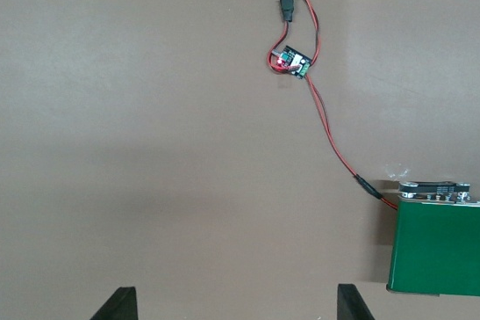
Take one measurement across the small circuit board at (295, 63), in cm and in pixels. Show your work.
True span ≈ 5.1 cm
Edges: (280, 54), (307, 70)
Span in the image = √((307 − 280)² + (70 − 54)²) = 31 px
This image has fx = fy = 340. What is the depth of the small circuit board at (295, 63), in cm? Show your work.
Depth = focal length × true span ÷ span in the image = 340 × 5.1 ÷ 31 = 55.9 cm
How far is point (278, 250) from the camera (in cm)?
61.2
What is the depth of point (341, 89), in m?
0.561
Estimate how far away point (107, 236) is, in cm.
61.5
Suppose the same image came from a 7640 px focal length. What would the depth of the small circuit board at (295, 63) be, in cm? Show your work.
Depth = focal length × true span ÷ span in the image = 7640 × 5.1 ÷ 31 = 1256.9 cm
